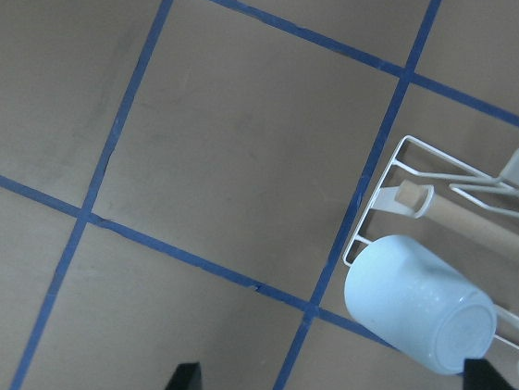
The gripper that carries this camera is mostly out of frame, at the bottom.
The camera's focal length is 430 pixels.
fingertips to the cup along approach axis - 0.114 m
the cup side relative to gripper (left/right) - right
